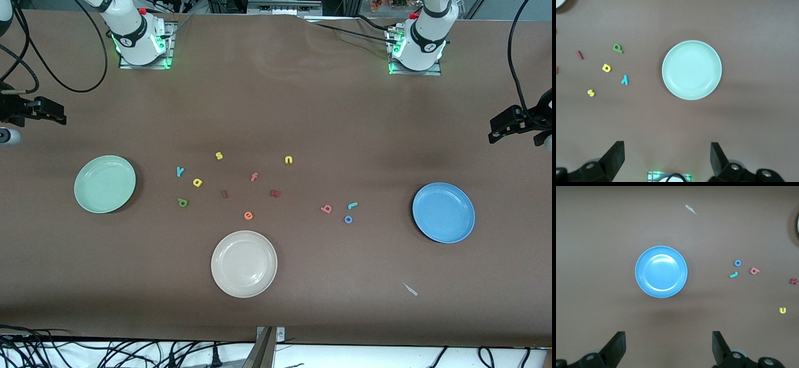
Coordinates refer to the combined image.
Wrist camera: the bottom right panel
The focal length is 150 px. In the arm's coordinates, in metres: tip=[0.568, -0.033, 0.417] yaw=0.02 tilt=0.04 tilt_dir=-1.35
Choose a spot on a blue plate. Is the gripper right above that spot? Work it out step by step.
Blue plate: at (661, 271)
Where the gripper would land: (675, 280)
Gap right in the image ≈ -0.052 m
Gap up in the image ≈ 0.037 m
Image right, in the arm's axes = (cos(yaw), sin(yaw)) = (cos(0.02), sin(0.02)) = (1.000, 0.020)
Image up, in the arm's axes = (-sin(yaw), cos(yaw)) = (-0.020, 1.000)
Move = gap right × image right + gap up × image up = -0.052 × (1.000, 0.020) + 0.037 × (-0.020, 1.000) = (-0.053, 0.036) m
Goal = tip + move = (0.568, -0.033) + (-0.053, 0.036) = (0.515, 0.003) m
Distance to move = √((-0.053)² + 0.036²) = 0.064 m
Lined up (within 0.02 m)? 0.064 ≥ 0.02, so no
